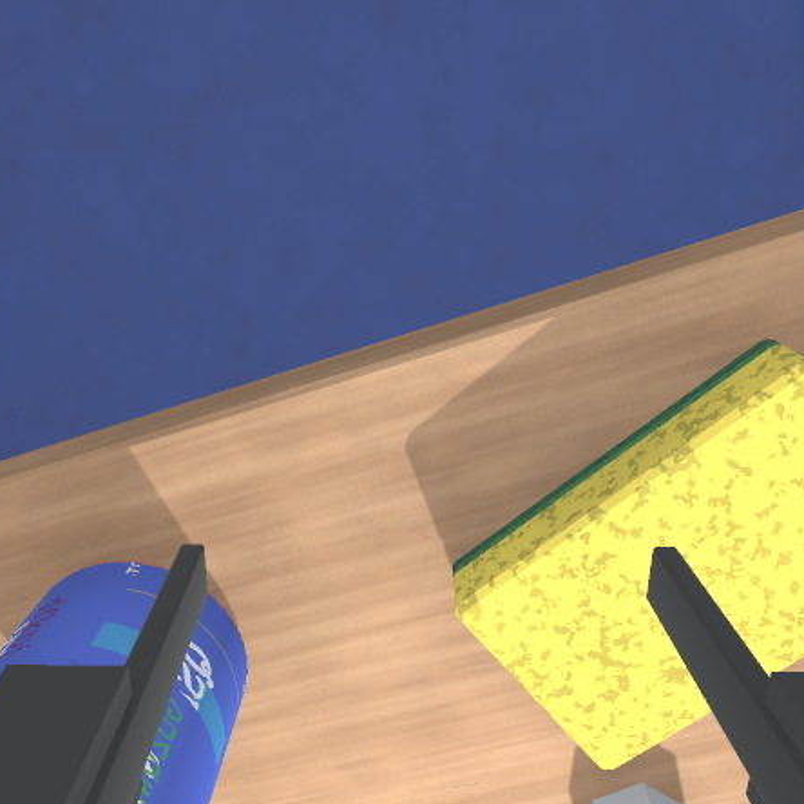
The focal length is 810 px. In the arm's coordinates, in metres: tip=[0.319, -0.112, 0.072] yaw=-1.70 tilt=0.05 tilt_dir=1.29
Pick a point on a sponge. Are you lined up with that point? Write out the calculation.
Sponge: at (739, 518)
Where the gripper would land: (422, 374)
Error right in the image ≈ 0.084 m
Error up in the image ≈ -0.030 m
Image right, in the arm's axes = (cos(yaw), sin(yaw)) = (cos(-1.70), sin(-1.70)) = (-0.129, -0.992)
Image up, in the arm's axes = (-sin(yaw), cos(yaw)) = (0.992, -0.129)
Move = error right × image right + error up × image up = 0.084 × (-0.129, -0.992) + (-0.030) × (0.992, -0.129) = (-0.041, -0.079) m
Goal = tip + move = (0.319, -0.112) + (-0.041, -0.079) = (0.278, -0.191) m
Distance to move = √((-0.041)² + (-0.079)²) = 0.089 m
Lined up (within 0.02 m)? 0.089 ≥ 0.02, so no
